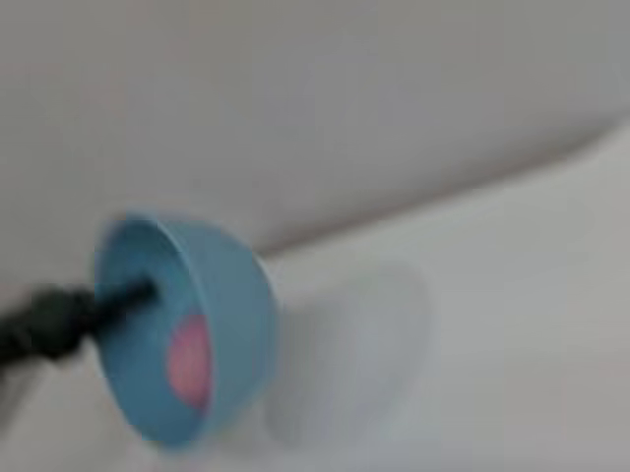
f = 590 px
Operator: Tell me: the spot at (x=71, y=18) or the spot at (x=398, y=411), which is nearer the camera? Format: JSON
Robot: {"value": "spot at (x=398, y=411)"}
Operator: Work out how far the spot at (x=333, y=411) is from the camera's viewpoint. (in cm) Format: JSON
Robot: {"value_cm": 40.2}
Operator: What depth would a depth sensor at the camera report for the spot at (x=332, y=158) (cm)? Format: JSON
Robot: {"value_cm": 49.8}
